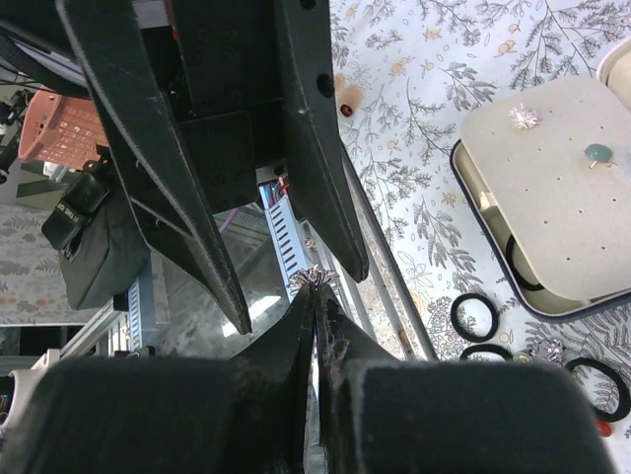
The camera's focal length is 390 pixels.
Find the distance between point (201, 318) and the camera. About 56.6 centimetres from the camera.
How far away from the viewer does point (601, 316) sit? The camera is 26.0 centimetres from point (601, 316).
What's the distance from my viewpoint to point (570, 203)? It's about 23.7 centimetres away.
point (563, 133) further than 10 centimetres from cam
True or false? True
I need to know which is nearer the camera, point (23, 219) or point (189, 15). Point (189, 15) is closer to the camera.
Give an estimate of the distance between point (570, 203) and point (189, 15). Best guess: 23.3 centimetres.
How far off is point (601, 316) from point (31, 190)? About 266.2 centimetres.
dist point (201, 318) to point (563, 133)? That's roughly 49.4 centimetres.
